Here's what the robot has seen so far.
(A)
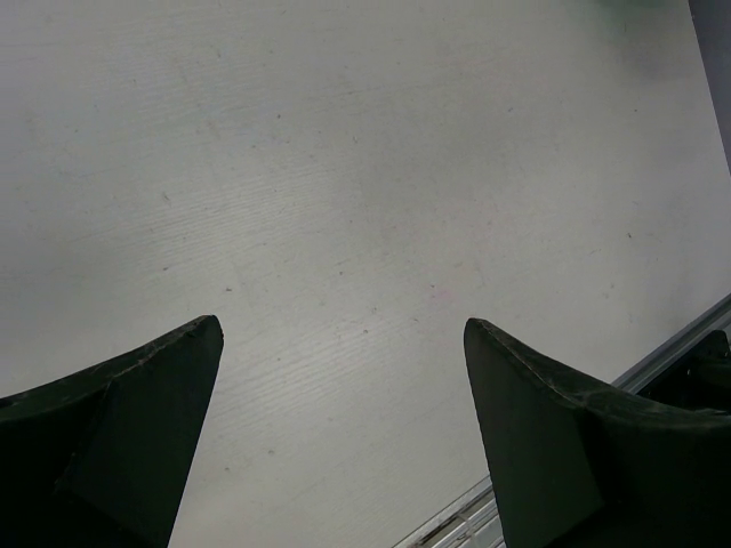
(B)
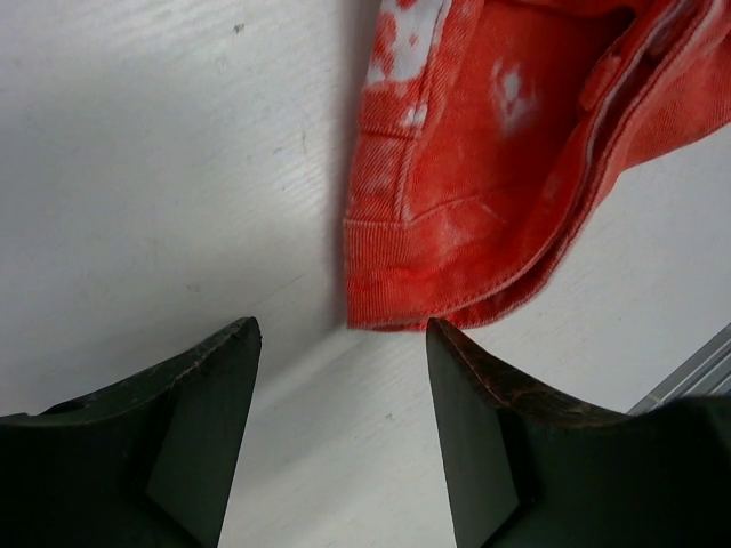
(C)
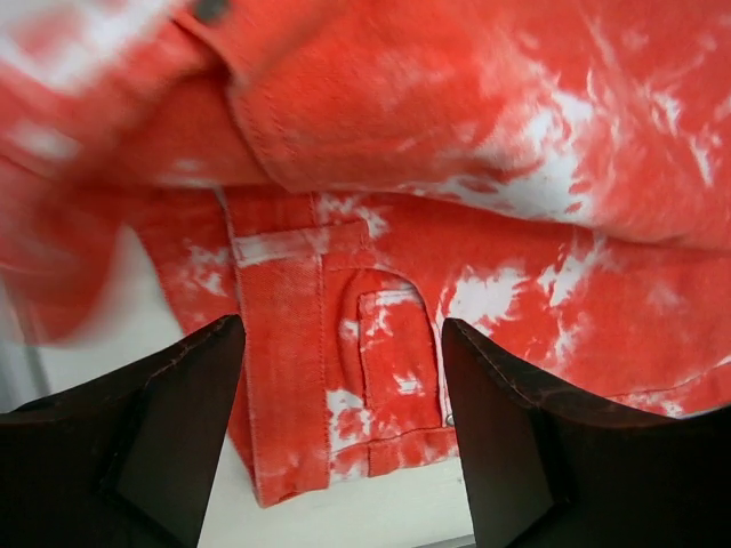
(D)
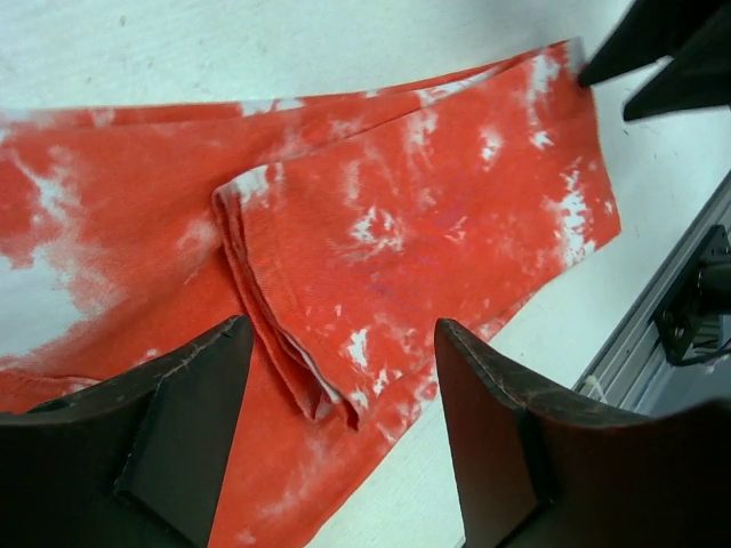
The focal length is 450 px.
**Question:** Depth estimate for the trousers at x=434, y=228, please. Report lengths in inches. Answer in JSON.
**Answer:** {"value_in": 12.0}

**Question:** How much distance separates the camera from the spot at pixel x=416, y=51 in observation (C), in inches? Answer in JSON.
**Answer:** {"value_in": 4.9}

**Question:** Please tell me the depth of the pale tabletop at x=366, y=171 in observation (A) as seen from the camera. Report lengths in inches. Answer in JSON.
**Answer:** {"value_in": 15.6}

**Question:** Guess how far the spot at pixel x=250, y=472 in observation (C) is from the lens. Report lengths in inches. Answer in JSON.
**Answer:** {"value_in": 9.7}

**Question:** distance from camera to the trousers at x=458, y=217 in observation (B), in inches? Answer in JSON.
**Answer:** {"value_in": 6.2}

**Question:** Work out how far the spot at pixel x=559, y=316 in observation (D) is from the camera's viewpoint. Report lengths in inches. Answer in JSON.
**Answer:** {"value_in": 15.6}

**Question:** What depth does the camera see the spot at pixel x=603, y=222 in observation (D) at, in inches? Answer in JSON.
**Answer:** {"value_in": 15.5}

